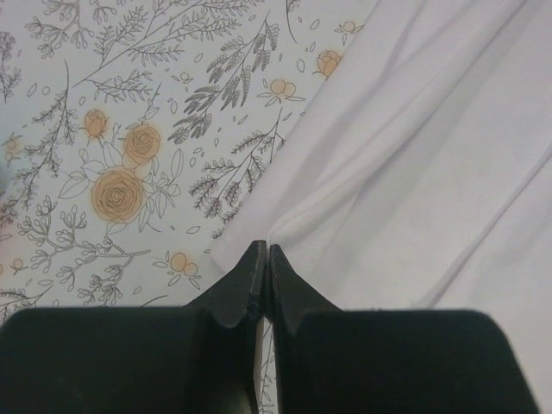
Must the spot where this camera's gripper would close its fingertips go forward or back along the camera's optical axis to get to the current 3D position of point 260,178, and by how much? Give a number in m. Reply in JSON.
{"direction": "forward", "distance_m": 0.080}

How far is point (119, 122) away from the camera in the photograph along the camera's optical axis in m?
0.24

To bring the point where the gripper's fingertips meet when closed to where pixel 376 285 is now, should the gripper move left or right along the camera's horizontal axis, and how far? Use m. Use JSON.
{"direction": "right", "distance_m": 0.071}

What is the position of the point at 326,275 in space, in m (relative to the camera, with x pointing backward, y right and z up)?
(-0.223, 0.038, -0.043)

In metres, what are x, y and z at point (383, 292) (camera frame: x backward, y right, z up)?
(-0.217, 0.074, -0.053)

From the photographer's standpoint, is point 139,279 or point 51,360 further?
point 139,279

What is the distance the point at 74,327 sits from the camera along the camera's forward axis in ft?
0.11

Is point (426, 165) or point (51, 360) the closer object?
point (51, 360)

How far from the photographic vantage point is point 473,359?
30 millimetres

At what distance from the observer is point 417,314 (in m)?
0.03

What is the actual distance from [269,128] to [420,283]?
0.465ft

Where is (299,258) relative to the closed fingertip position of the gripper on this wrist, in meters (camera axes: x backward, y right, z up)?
(-0.069, 0.021, -0.013)

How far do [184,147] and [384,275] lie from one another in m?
0.16

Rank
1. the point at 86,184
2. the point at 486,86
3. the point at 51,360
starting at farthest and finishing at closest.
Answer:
the point at 86,184 > the point at 486,86 > the point at 51,360

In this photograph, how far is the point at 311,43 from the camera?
0.23m

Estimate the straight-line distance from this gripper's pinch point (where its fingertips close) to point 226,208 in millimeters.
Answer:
88

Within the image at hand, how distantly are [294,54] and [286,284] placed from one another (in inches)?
7.42

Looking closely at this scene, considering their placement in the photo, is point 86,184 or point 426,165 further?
point 86,184

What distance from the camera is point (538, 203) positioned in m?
0.21

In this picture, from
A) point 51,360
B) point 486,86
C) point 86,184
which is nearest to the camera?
point 51,360

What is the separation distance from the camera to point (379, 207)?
0.724 feet

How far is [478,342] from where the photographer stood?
0.03 m

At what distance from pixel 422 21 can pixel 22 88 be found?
291 millimetres

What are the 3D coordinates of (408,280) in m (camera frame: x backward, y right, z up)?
(-0.216, 0.089, -0.045)

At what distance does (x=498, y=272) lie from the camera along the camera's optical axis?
209 millimetres

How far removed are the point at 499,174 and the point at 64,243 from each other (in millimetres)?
300

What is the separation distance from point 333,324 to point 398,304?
204 millimetres
